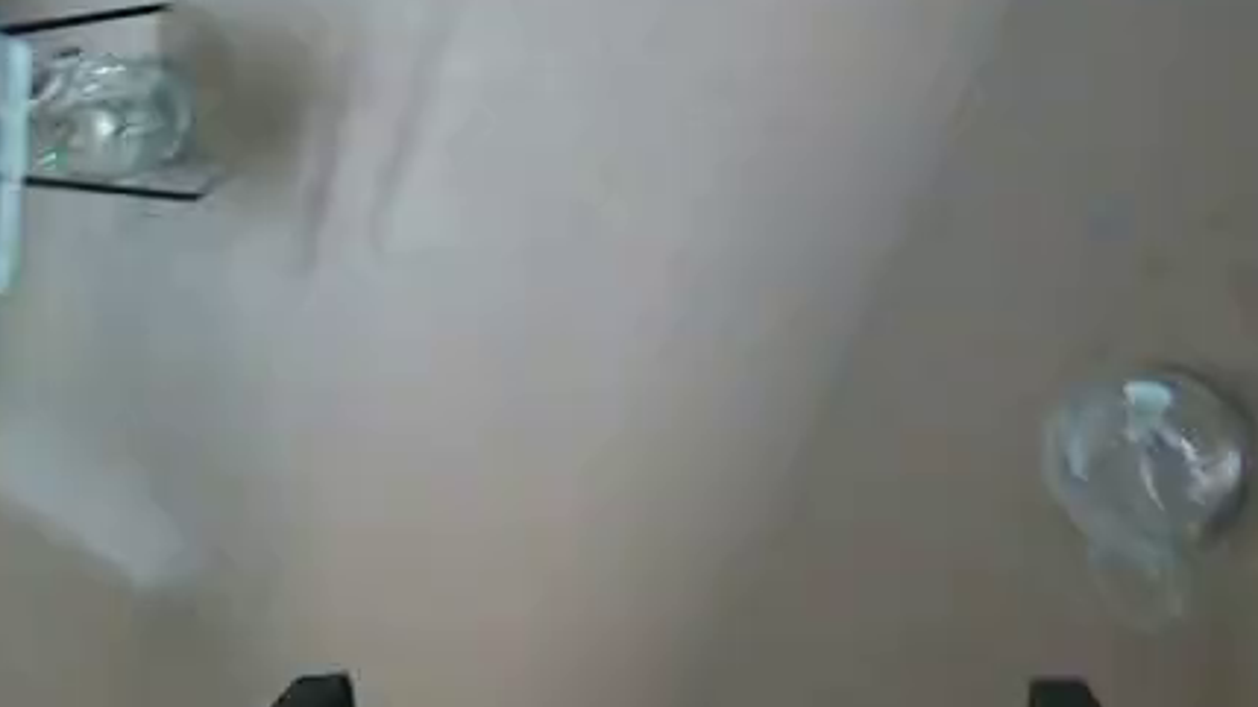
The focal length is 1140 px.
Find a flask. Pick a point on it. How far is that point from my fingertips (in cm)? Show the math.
Where the fingertips would meet: at (701, 690), depth ≈ 15.6 cm
Flask: at (1145, 456), depth ≈ 52.1 cm
Forward = object depth − fingertip depth = 52.1 − 15.6 = 36.5 cm
Right of the fingertips ≈ 18.4 cm
Down from the fingertips ≈ 2.1 cm
Distance = √(forward² + right² + down²) = √(36.5² + 18.4² + 2.1²) = 40.9 cm
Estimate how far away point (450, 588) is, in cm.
66.3
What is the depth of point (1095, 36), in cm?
49.7
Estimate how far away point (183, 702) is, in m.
0.752
